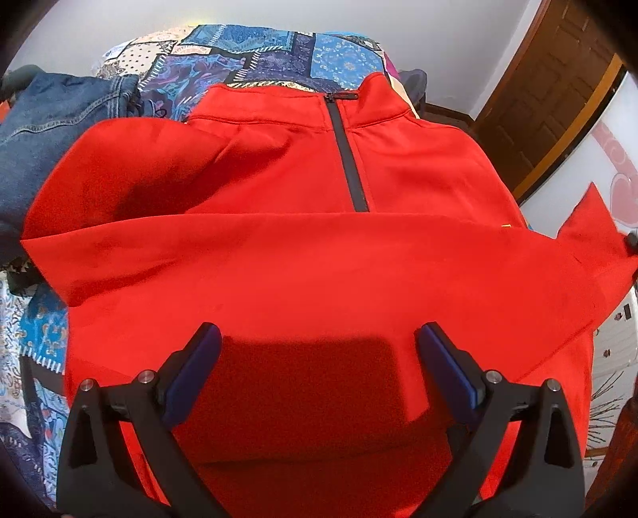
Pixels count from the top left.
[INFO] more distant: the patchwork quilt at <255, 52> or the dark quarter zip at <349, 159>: The patchwork quilt.
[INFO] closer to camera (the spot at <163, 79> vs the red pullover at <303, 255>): The red pullover at <303, 255>.
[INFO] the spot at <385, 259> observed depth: 14.4 cm.
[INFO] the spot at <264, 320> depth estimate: 12.4 cm.
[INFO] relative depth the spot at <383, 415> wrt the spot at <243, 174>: -8.4 cm.
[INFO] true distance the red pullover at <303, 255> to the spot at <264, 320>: 4.4 cm.
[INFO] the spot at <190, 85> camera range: 24.5 cm.
